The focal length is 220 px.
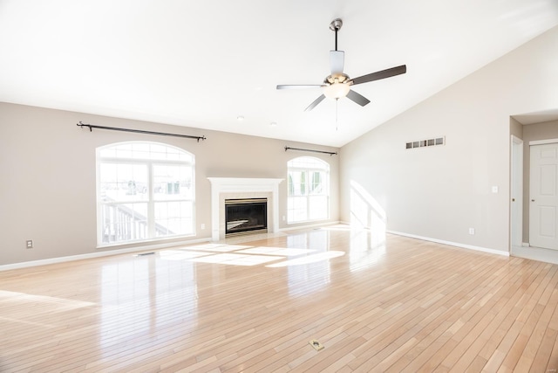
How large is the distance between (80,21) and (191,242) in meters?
4.05

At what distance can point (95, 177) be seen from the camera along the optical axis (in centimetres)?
413

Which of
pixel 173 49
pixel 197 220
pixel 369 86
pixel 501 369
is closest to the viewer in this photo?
pixel 501 369

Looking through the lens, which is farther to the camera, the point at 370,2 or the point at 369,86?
the point at 369,86

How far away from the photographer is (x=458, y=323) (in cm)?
213

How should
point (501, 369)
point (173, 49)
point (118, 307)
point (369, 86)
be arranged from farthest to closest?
point (369, 86) > point (173, 49) > point (118, 307) > point (501, 369)

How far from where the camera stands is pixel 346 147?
7.32m

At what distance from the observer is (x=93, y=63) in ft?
9.70

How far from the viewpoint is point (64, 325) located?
7.07ft

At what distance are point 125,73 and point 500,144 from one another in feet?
21.2

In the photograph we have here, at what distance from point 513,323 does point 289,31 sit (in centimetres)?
404

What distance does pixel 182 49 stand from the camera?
2939mm

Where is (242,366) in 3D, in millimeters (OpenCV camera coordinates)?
(-269, 1336, 1646)

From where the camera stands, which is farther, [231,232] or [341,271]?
[231,232]

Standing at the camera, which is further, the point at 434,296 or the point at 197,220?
the point at 197,220

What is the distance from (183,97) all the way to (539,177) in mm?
7068

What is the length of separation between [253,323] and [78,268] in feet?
10.9

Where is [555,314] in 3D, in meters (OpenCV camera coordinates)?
(2.84, 1.31, 2.27)

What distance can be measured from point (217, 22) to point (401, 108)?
472 centimetres

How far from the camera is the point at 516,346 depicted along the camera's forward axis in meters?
1.84

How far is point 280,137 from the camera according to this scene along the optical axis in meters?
6.29

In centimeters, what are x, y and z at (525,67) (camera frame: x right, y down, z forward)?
(423, -204, 380)

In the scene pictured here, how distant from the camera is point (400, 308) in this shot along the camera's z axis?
2.38 m
